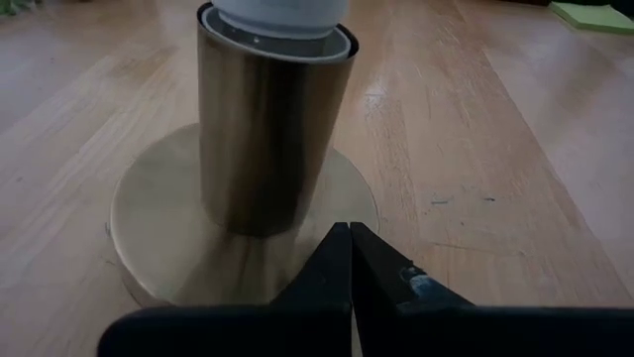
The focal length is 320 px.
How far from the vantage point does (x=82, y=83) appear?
244mm

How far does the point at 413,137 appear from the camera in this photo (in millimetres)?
240

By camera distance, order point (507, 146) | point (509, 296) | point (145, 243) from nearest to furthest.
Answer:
point (145, 243)
point (509, 296)
point (507, 146)

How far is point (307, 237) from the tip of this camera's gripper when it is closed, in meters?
0.02

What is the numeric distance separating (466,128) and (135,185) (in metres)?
0.23

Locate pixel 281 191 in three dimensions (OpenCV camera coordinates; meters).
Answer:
(-0.012, 0.004, 0.106)

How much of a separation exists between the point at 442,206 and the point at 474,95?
150 millimetres

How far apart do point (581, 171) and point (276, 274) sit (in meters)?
0.24

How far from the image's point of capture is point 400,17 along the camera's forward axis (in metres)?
0.41

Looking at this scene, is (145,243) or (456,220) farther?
(456,220)

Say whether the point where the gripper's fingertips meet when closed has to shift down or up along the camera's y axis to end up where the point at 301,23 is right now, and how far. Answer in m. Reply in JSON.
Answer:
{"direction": "up", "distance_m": 0.058}

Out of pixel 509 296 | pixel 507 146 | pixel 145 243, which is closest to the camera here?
pixel 145 243

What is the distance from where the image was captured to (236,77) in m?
0.08

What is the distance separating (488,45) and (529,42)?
62 mm

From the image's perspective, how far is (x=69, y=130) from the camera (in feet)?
0.68

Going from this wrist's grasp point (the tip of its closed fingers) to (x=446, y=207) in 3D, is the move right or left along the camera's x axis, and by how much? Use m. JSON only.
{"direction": "right", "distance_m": 0.067}

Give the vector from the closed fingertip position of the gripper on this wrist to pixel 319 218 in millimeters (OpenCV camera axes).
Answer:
(-10, -4, 18)

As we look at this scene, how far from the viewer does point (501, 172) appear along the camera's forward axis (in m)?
0.22

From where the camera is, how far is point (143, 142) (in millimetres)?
207

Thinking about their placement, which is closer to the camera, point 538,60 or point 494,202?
point 494,202

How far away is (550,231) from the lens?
0.620ft

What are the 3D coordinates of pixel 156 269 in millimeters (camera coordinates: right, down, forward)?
(-53, 29, 103)

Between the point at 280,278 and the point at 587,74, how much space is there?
413 millimetres

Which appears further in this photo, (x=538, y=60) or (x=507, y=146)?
(x=538, y=60)

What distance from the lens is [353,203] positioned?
0.14 meters

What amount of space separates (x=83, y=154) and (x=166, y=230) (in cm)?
12.7

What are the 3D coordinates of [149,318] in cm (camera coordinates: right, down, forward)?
(-1.9, 1.5, 3.5)
